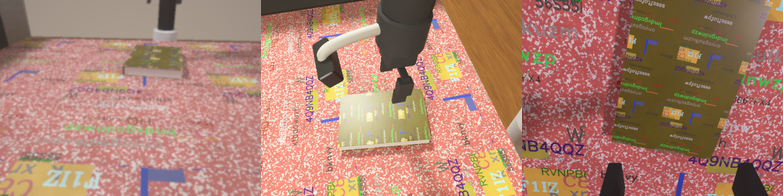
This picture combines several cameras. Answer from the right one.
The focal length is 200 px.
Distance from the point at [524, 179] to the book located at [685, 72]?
26.3 centimeters.
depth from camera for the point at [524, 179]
27.8 centimeters.
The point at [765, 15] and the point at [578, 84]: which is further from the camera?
The point at [578, 84].
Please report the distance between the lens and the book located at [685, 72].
19.7 centimeters.
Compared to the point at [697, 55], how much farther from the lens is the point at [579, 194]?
9.7 centimeters.
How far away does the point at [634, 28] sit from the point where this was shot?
18.3 centimeters.
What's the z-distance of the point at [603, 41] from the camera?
20.8 centimeters.
